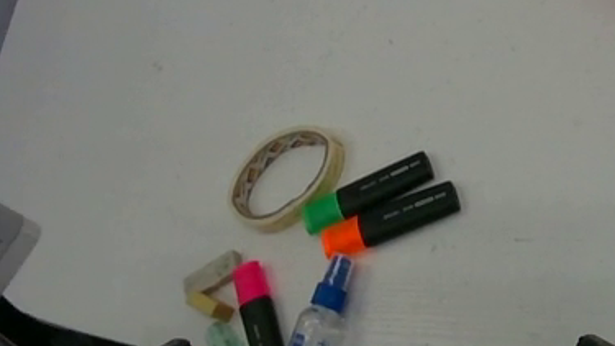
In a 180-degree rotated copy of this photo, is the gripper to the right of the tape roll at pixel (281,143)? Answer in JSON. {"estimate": "no"}
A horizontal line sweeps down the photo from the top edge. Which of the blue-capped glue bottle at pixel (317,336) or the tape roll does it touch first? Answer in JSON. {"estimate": "the tape roll"}
